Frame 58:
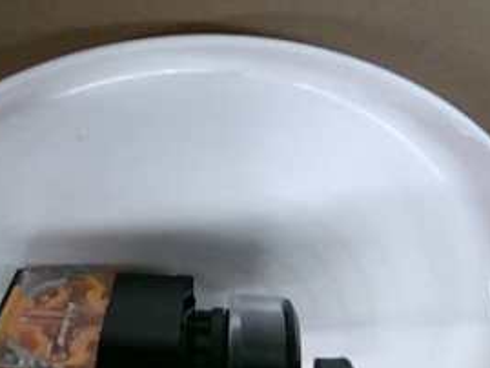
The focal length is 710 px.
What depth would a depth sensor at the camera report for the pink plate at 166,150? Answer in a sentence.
The z-distance from the camera to the pink plate at 166,150 is 6.3 inches.
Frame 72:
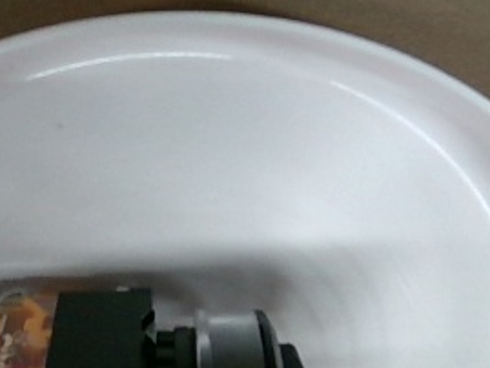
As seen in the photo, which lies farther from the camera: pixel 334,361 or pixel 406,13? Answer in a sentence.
Of the two, pixel 334,361 and pixel 406,13, the farther is pixel 334,361.
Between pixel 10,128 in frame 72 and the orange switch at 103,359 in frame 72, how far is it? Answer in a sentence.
As the crow flies, the orange switch at 103,359 in frame 72 to pixel 10,128 in frame 72 is 1.8 inches.
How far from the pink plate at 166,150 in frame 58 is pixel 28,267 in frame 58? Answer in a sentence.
The vector from pixel 28,267 in frame 58 to the pink plate at 166,150 in frame 58 has a length of 1.8 inches.
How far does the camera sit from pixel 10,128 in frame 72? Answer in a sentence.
From where the picture was taken, pixel 10,128 in frame 72 is about 5.0 inches away.
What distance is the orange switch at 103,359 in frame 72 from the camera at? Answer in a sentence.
The distance between the lens and the orange switch at 103,359 in frame 72 is 4.9 inches.
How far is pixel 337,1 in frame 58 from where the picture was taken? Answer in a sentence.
Pixel 337,1 in frame 58 appears at a camera distance of 6.1 inches.
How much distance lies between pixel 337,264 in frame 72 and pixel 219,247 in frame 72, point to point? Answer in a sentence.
The Euclidean distance from pixel 337,264 in frame 72 to pixel 219,247 in frame 72 measures 1.0 inches.
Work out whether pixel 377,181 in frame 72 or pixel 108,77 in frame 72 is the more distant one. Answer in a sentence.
Of pixel 377,181 in frame 72 and pixel 108,77 in frame 72, the one farther from the camera is pixel 377,181 in frame 72.
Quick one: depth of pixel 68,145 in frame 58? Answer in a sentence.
The estimated depth of pixel 68,145 in frame 58 from the camera is 6.1 inches.
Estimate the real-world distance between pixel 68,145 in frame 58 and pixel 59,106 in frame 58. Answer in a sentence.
distance from pixel 68,145 in frame 58 to pixel 59,106 in frame 58 is roughly 0.4 inches
